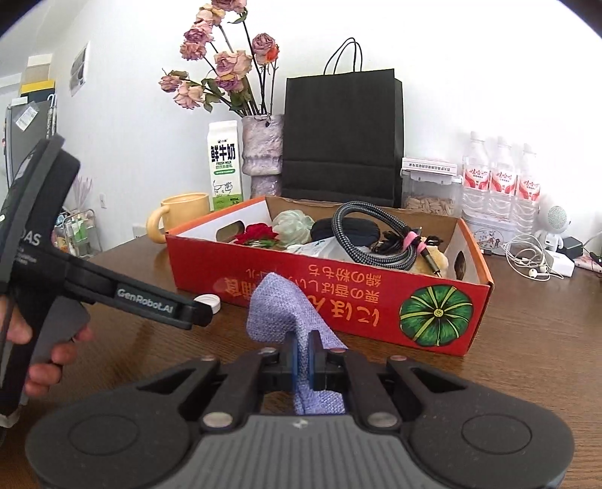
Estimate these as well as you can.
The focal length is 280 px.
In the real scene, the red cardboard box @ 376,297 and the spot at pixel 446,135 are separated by 0.497m, point to point.
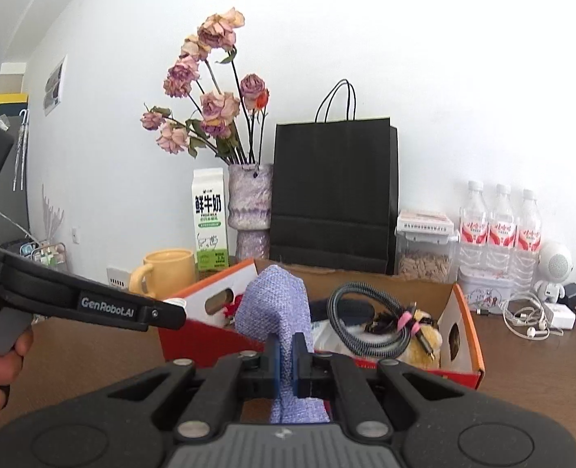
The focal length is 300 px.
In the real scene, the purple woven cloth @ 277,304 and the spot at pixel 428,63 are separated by 0.652m, point to point.
